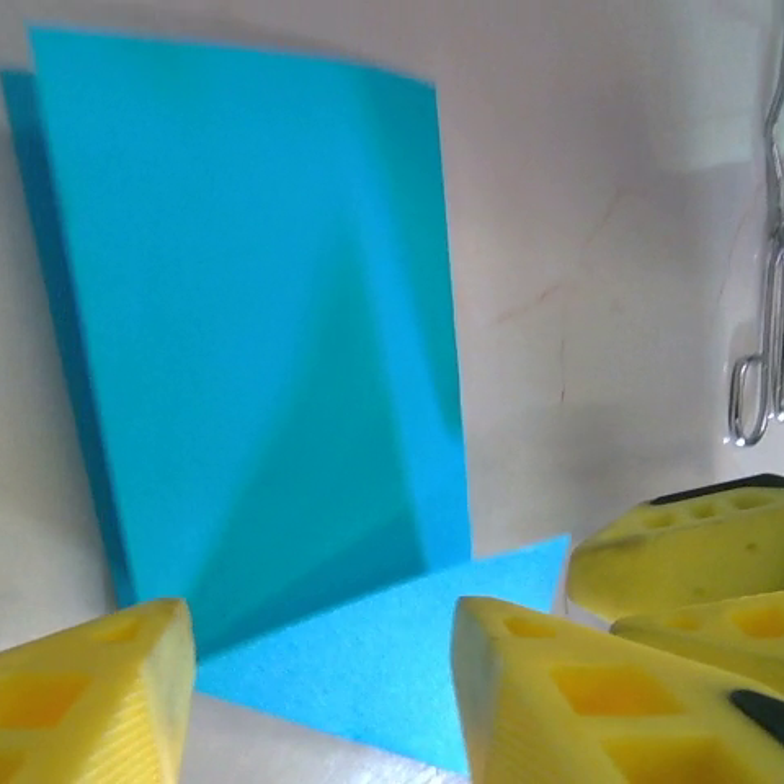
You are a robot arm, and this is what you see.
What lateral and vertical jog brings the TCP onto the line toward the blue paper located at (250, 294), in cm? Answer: left 1.4 centimetres, then up 3.5 centimetres
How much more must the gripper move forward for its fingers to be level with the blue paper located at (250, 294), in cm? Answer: 5.2 centimetres
